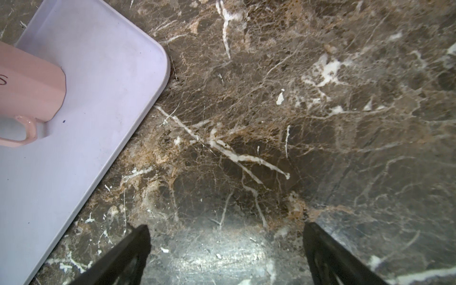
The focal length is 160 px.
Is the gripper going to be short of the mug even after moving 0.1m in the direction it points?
Yes.
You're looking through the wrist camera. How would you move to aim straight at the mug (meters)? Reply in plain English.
Pointing the fingers straight at the mug calls for a shift of 0.243m to the left and 0.060m up.
